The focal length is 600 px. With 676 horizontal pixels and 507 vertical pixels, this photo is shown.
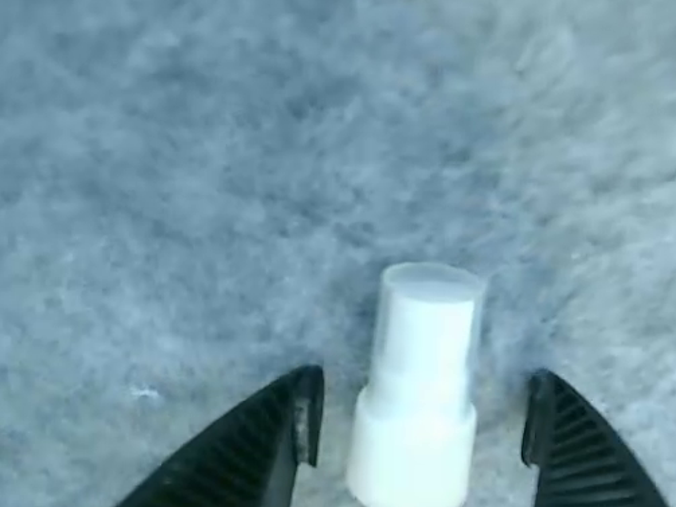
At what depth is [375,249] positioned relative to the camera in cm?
11.0

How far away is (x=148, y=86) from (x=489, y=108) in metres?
0.056

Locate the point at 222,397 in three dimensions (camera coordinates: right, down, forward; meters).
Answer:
(-0.023, 0.029, 0.124)

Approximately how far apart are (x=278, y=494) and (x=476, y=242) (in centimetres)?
5.5

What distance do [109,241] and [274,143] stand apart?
0.117 feet

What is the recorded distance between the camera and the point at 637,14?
0.094 metres

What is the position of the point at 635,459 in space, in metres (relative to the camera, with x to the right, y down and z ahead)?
(0.046, 0.032, 0.091)

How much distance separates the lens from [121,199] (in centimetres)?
10.9

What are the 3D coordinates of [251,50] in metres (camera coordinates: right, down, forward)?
(-0.014, -0.032, 0.099)

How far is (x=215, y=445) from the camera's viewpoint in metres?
0.100

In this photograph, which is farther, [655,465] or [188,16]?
[655,465]

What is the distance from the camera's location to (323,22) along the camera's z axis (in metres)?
0.097

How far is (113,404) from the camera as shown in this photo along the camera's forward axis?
126 mm

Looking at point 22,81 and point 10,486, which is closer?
point 22,81

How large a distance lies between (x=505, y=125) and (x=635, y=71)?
0.86 inches

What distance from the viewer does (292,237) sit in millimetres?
110

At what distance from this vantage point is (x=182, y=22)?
9.8cm

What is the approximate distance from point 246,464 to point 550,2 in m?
0.087

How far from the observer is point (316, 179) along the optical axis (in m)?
0.106

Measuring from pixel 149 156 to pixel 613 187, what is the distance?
8.0 cm

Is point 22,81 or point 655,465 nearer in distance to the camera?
point 22,81
